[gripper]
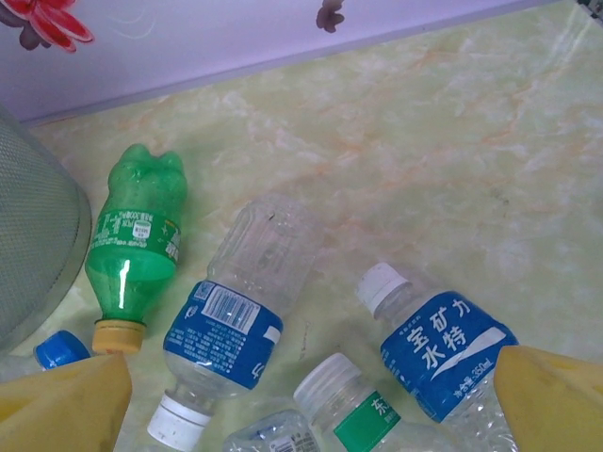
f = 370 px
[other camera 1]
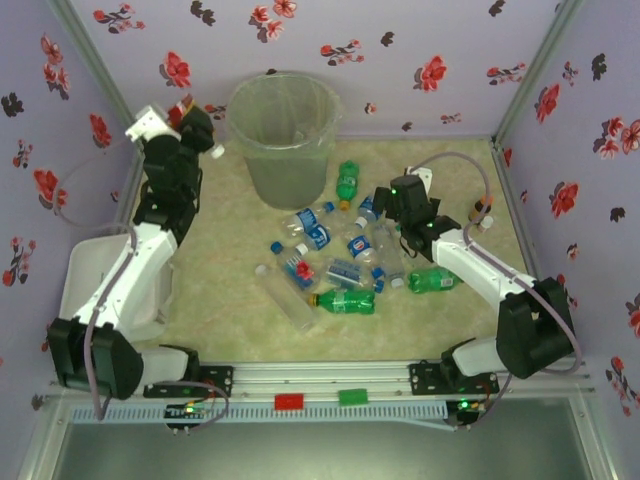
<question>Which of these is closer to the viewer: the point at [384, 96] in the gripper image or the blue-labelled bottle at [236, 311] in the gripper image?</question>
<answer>blue-labelled bottle at [236, 311] in the gripper image</answer>
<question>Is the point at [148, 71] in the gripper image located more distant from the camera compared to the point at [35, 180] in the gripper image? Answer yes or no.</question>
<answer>Yes.</answer>
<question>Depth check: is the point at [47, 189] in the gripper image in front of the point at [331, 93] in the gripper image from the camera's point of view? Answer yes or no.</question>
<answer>Yes.</answer>
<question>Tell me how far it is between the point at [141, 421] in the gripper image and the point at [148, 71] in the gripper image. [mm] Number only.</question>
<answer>370</answer>
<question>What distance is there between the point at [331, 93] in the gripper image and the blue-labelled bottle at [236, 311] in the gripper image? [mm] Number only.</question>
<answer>259</answer>
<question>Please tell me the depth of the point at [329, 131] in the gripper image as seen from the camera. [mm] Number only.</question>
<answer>352</answer>
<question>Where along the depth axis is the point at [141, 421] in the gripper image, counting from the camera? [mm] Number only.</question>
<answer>246</answer>
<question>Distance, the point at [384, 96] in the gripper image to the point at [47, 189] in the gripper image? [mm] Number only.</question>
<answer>311</answer>
